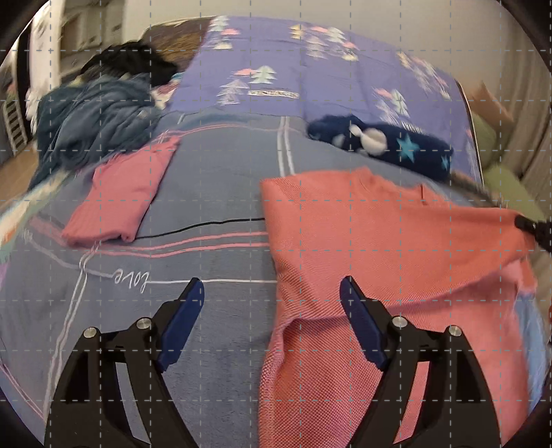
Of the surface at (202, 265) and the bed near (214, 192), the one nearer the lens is the surface at (202, 265).
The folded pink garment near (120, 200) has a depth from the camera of 29.1 centimetres.
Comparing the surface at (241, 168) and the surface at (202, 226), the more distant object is the surface at (241, 168).
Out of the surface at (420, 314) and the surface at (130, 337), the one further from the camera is the surface at (420, 314).
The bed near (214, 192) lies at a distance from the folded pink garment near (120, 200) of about 18.5 centimetres.
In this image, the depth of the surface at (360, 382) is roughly 10.1 centimetres.
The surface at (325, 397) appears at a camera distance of 9.5 centimetres.
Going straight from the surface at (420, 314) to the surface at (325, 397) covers 10.7 centimetres.
